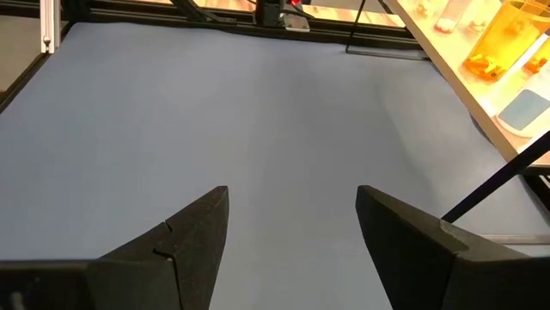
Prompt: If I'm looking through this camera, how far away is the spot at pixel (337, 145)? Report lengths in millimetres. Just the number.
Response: 394

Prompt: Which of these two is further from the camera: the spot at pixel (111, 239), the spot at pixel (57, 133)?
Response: spot at pixel (57, 133)

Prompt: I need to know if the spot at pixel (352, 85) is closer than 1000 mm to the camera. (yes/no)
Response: Yes

